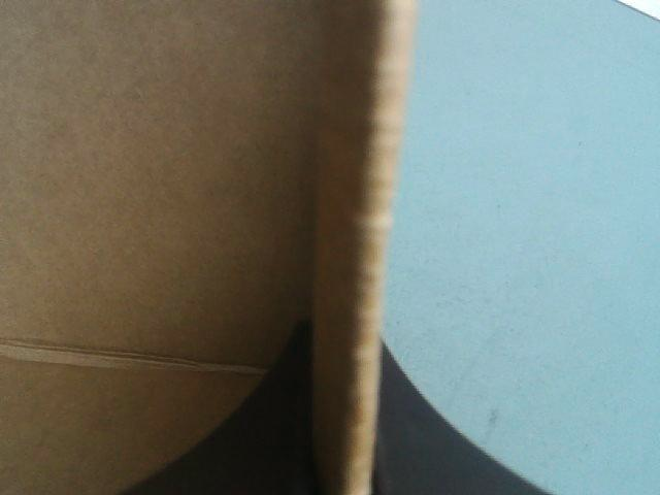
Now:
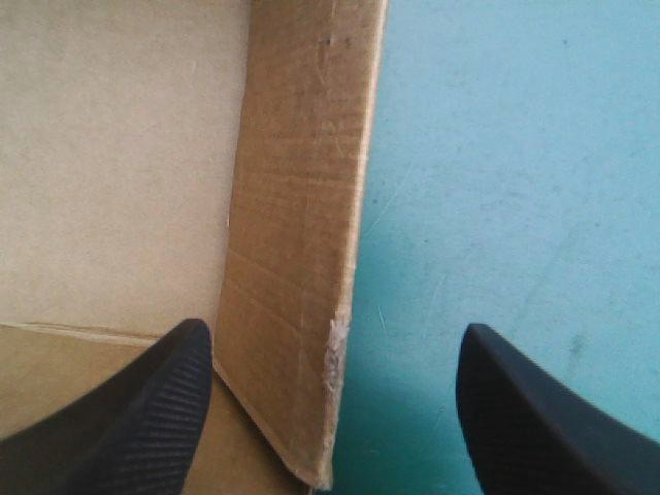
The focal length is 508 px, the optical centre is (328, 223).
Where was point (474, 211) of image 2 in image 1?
[432, 307]
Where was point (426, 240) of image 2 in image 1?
[397, 322]
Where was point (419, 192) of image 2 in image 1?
[396, 286]
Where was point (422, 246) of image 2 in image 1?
[394, 326]
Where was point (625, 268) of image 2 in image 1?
[528, 364]
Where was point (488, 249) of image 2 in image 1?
[439, 335]
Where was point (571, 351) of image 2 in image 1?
[489, 420]
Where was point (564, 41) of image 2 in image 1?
[496, 207]
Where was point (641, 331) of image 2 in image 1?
[537, 412]
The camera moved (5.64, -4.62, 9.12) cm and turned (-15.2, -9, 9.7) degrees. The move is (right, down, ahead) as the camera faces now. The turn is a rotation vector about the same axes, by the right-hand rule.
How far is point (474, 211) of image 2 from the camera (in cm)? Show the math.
Same point in image 1: (432, 307)
Lens distortion: small
Without the rotation = (432, 307) rotated by (15.2, 9, -9.7) degrees = (520, 146)
Disparity in y = 146 − 211 = -65 px
Pixels from centre = 146 − 223 = -77 px
Depth = (focal length × move down − pixels from centre × move ahead) ÷ disparity = (508 × (-4.62) − (-77) × 9.12) ÷ (-65) = (-2346.96 − (-702.24)) ÷ (-65) = -1644.72 ÷ (-65) = 25.3 cm
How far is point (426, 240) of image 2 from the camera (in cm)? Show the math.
Same point in image 1: (397, 322)
Lens distortion: small
Without the rotation = (397, 322) rotated by (15.2, 9, -9.7) degrees = (484, 167)
Disparity in y = 167 − 240 = -73 px
Pixels from centre = 167 − 223 = -56 px
Depth = (focal length × move down − pixels from centre × move ahead) ÷ disparity = (508 × (-4.62) − (-56) × 9.12) ÷ (-73) = (-2346.96 − (-510.72)) ÷ (-73) = -1836.24 ÷ (-73) = 25.2 cm
